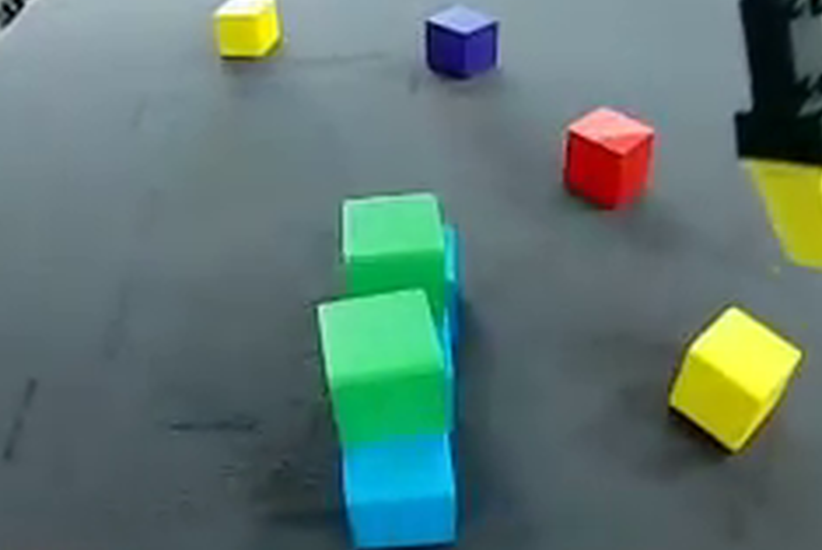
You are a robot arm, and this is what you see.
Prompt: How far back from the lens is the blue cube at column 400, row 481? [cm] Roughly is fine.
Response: 20 cm

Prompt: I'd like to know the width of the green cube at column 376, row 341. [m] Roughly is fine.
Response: 0.03 m

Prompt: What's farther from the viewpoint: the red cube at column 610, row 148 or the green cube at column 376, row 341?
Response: the red cube

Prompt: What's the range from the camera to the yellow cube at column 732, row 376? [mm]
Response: 222 mm

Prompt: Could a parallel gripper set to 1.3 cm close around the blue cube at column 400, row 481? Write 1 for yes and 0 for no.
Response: 0

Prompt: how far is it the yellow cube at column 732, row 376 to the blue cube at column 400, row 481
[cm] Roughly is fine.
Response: 11 cm

